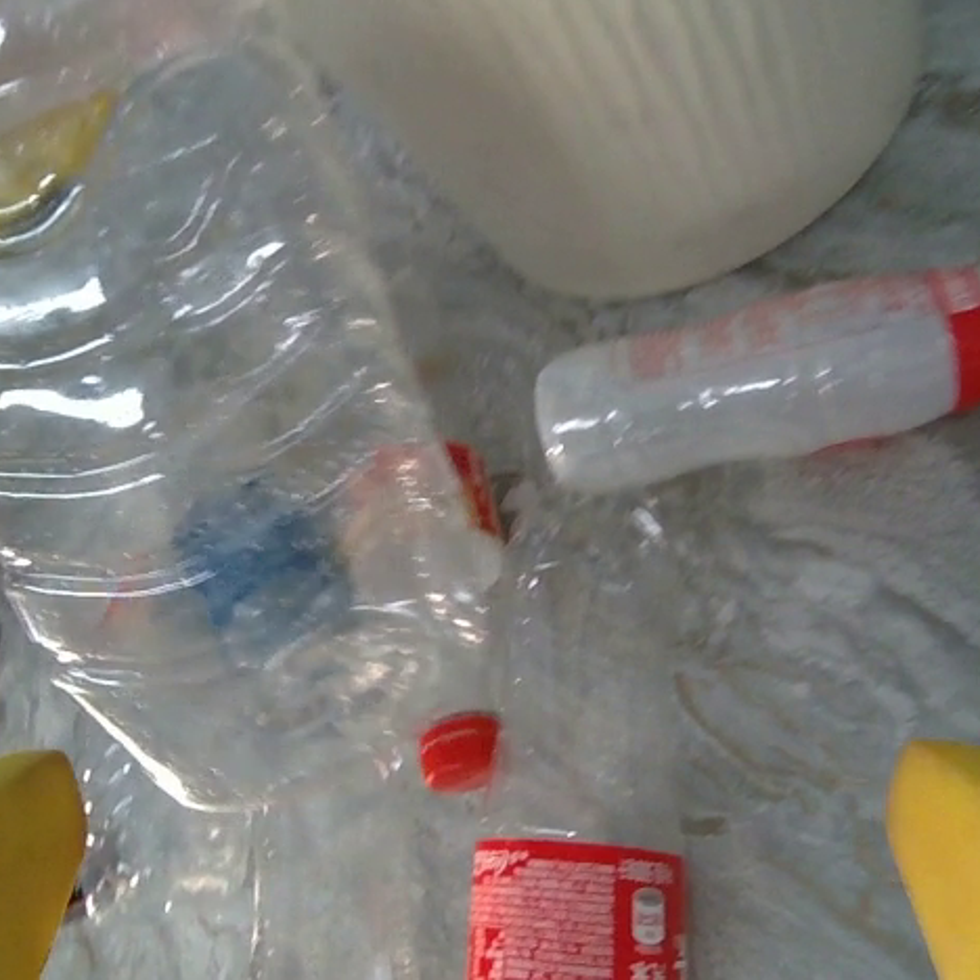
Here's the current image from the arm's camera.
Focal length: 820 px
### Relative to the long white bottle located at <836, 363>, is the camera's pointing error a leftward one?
yes

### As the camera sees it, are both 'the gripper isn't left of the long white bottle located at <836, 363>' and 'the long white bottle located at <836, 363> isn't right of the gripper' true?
no

